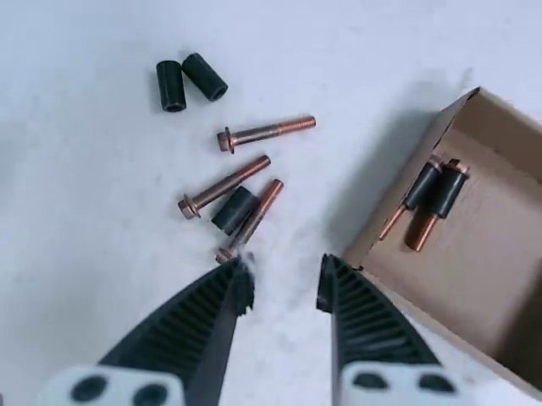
> From where this photo was taken, how far away is pixel x=482, y=24, in cm? Digits only.
31
> I want to know how far pixel x=19, y=368 is from the camera. Use cm. Digits only.
27
> Say the depth of the black sleeve at pixel x=233, y=211. Use cm. Digits only.
27
> What's the z-distance of the cardboard box at pixel x=457, y=280 from the camera, in cm? Digits only.
28
> Which is nearer in depth, pixel x=160, y=32 or pixel x=410, y=375?
pixel x=410, y=375
